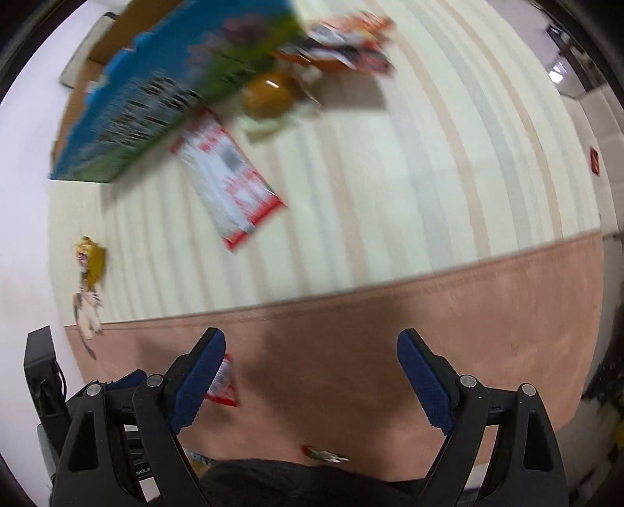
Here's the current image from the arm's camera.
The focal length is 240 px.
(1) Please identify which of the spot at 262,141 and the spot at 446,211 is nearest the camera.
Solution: The spot at 446,211
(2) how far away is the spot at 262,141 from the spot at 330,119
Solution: 54 millimeters
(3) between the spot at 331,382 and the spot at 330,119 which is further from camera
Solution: The spot at 331,382
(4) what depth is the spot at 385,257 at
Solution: 155 millimeters
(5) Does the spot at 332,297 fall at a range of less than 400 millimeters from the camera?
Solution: Yes
